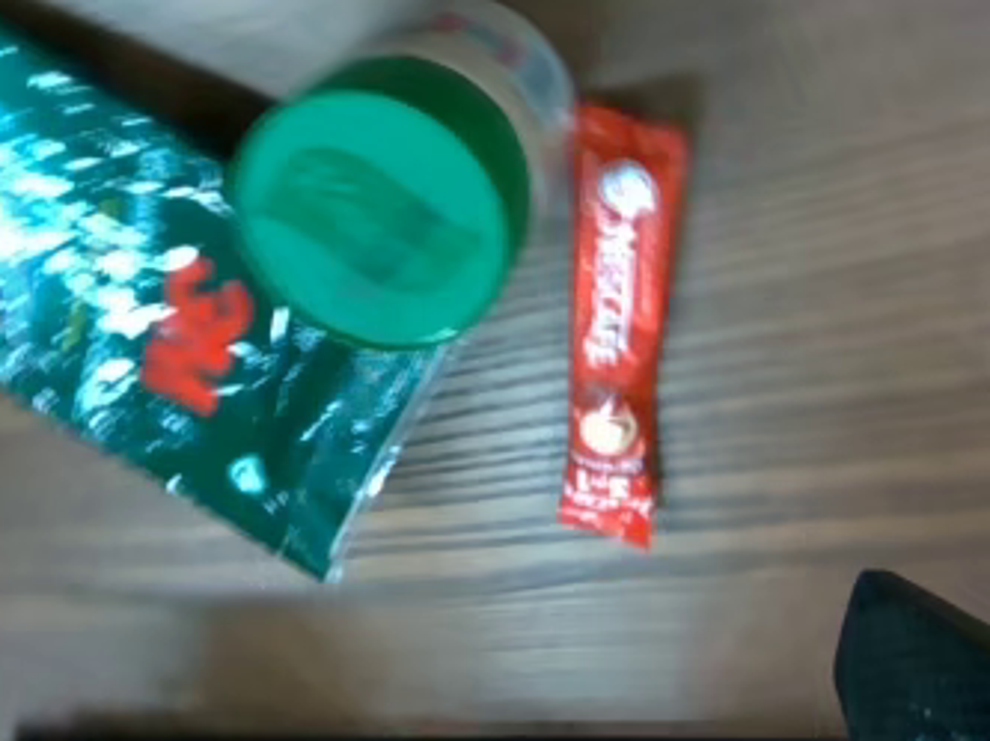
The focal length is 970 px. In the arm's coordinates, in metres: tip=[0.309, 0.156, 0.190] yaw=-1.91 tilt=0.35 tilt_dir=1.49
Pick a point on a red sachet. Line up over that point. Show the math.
Red sachet: pixel (631, 153)
Going straight down, the gripper lands at: (630, 42)
Error right in the image ≈ 0.005 m
Error up in the image ≈ -0.028 m
Image right, in the arm's axes = (cos(yaw), sin(yaw)) = (cos(-1.91), sin(-1.91)) = (-0.333, -0.943)
Image up, in the arm's axes = (-sin(yaw), cos(yaw)) = (0.943, -0.333)
Move = error right · image right + error up · image up = 0.005 · (-0.333, -0.943) + (-0.028) · (0.943, -0.333) = (-0.028, 0.005) m
New position = tip + move = (0.309, 0.156) + (-0.028, 0.005) = (0.281, 0.161) m
Length of the move = √((-0.028)² + 0.005²) = 0.028 m
Already lined up (within 0.02 m)? 0.028 ≥ 0.02, so no
